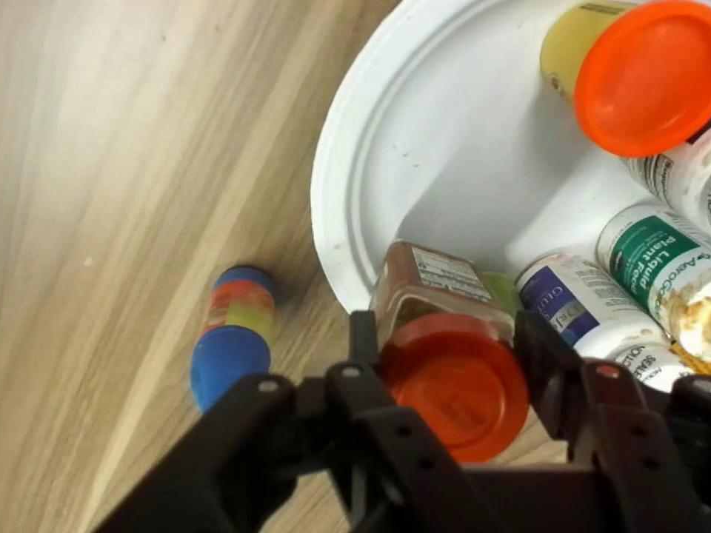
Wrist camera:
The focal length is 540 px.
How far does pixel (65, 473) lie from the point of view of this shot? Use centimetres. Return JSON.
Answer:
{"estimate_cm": 34.1}
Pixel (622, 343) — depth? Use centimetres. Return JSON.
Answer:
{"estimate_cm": 22.7}
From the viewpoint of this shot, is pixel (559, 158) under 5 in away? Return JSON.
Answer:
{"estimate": false}
